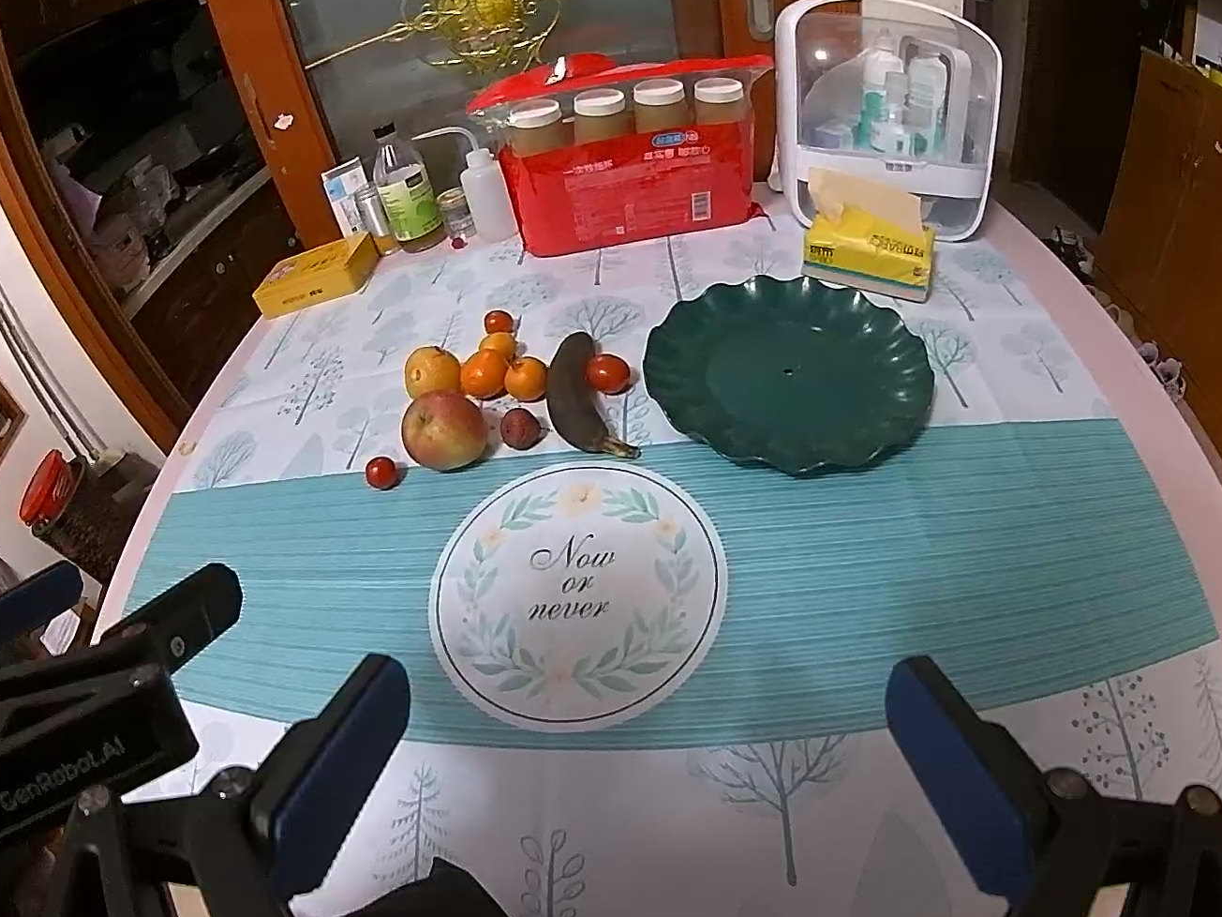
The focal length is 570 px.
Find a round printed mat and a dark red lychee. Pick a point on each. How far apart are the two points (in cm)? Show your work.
Round printed mat: pixel (578, 598), depth ≈ 36.8 cm
Dark red lychee: pixel (522, 427), depth ≈ 44.1 cm
Offset in the image plane ≈ 13.2 cm
Depth offset = 44.1 - 36.8 = 7.3 cm
Distance = √(offset in the image plane² + depth offset²) = √(13.2² + 7.3²) = 15.1 cm
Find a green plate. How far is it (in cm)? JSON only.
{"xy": [890, 411], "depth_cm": 41.6}
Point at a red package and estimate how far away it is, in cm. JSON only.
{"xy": [637, 195], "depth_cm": 59.3}
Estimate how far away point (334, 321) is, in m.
0.65
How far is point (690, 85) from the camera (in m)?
0.51
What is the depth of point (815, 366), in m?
0.47
